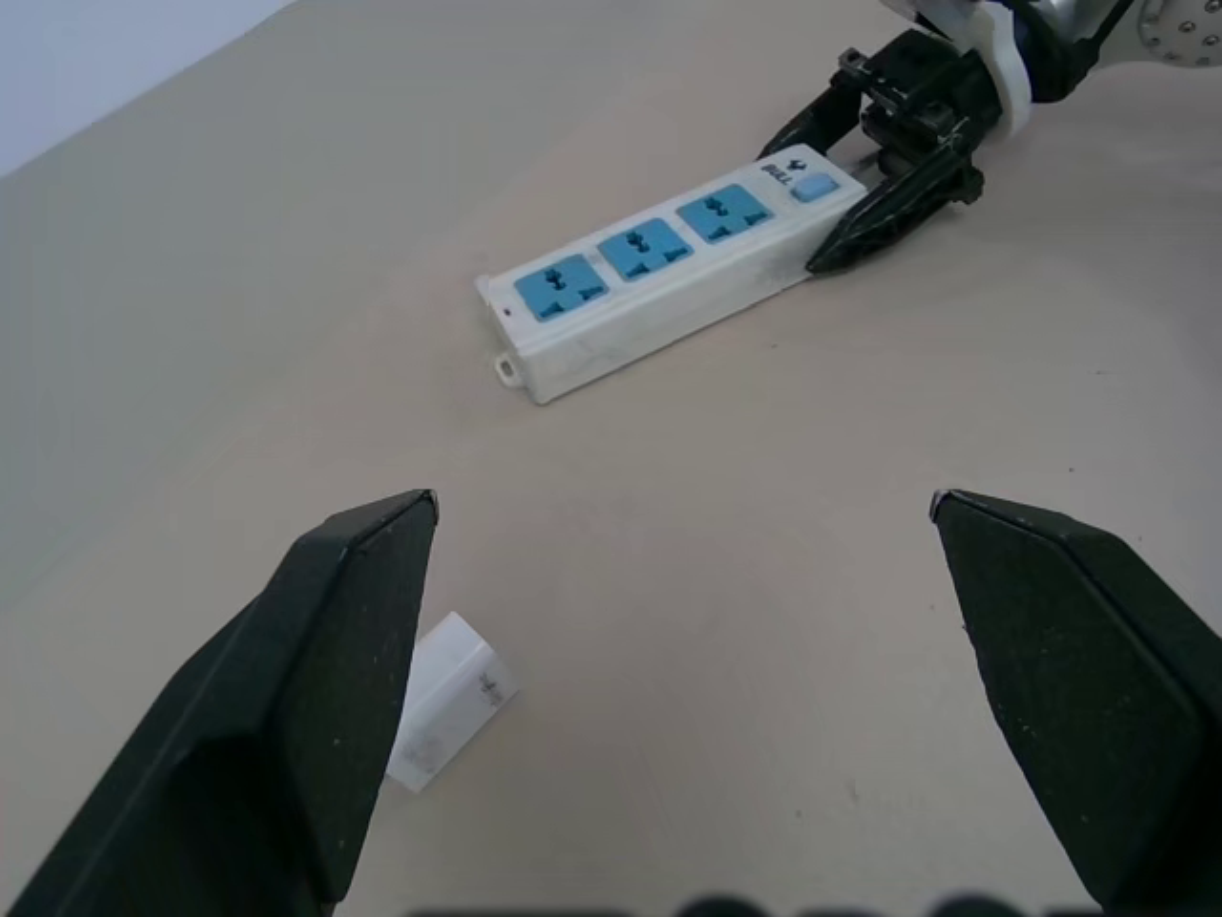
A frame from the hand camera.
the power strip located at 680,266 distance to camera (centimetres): 31
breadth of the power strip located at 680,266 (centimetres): 6
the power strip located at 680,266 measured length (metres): 0.16
